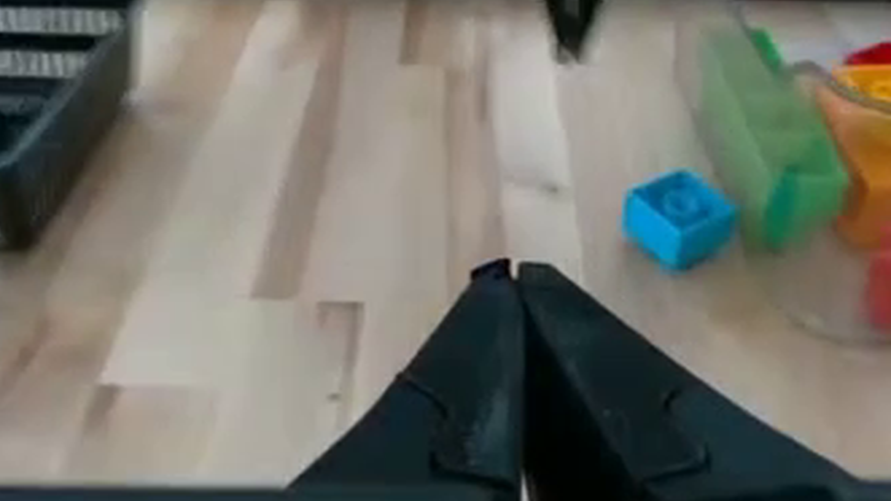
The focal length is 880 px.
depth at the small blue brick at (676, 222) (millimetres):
348
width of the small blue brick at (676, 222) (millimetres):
40
